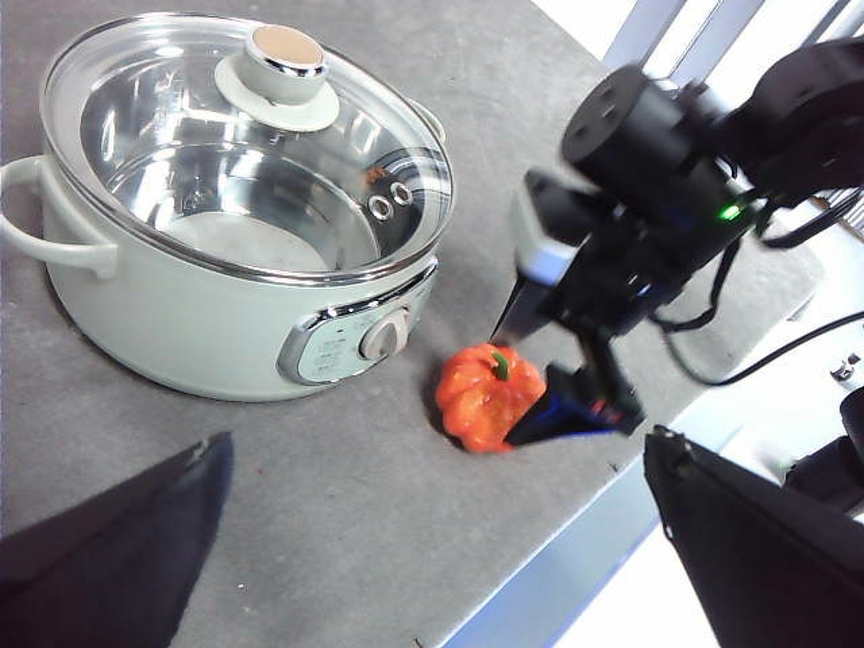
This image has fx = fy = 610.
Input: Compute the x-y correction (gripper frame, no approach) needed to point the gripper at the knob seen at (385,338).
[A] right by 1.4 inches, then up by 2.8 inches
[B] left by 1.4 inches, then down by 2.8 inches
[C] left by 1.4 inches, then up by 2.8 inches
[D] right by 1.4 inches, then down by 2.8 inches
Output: B
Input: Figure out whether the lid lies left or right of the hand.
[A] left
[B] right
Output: A
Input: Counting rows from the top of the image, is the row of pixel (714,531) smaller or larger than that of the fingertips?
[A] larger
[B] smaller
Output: A
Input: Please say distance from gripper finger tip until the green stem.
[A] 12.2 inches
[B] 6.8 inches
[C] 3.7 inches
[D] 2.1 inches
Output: A
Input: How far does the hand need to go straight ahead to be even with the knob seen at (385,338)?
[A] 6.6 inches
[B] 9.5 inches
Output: B
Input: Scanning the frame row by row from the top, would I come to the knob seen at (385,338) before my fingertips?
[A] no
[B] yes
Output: B
